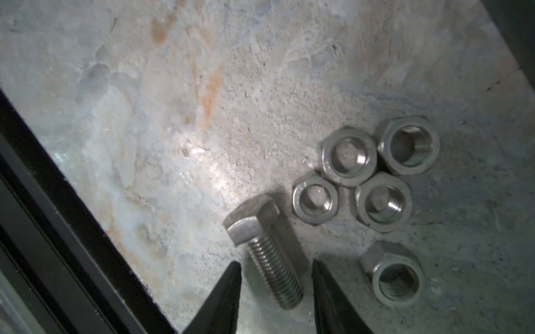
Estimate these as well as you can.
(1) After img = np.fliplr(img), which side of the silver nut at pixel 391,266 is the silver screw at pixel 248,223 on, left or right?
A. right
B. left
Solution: A.
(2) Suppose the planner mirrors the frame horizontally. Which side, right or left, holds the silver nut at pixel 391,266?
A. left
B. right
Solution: A.
